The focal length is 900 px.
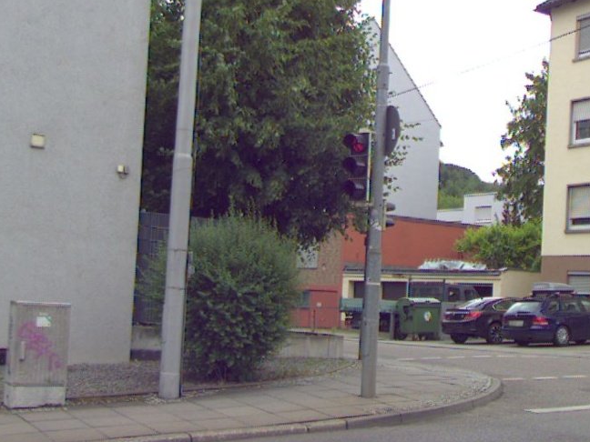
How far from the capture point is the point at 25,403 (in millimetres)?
9377

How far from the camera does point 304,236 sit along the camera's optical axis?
15.8m

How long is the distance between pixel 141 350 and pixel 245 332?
2840 mm

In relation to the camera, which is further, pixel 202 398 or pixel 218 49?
pixel 218 49

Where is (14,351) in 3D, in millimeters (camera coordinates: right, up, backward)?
(-2959, -1328, -9360)

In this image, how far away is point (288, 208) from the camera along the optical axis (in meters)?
14.6

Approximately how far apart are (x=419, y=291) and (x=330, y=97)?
17526 millimetres

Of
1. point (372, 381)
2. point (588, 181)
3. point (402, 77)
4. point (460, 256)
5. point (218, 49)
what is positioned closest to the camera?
point (372, 381)

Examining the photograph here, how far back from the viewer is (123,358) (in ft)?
42.3

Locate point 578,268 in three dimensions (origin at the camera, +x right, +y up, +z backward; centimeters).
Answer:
(974, -158, -3099)

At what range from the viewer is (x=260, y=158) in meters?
14.6

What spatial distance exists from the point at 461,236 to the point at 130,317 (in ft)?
109

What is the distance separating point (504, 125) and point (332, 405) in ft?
152

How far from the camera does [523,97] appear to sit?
4942 cm

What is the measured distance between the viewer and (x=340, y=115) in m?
14.1

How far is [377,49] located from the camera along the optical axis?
1105 centimetres

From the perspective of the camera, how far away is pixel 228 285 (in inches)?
438

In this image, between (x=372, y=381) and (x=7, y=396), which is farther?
(x=372, y=381)

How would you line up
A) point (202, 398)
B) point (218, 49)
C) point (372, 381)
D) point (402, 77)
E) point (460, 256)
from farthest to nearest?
point (402, 77) → point (460, 256) → point (218, 49) → point (372, 381) → point (202, 398)

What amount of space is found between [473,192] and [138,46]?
6672 cm

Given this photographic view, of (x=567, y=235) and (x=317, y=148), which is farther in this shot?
(x=567, y=235)

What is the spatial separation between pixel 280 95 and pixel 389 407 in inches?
236

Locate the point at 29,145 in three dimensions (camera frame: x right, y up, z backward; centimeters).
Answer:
(-370, 102, -1246)
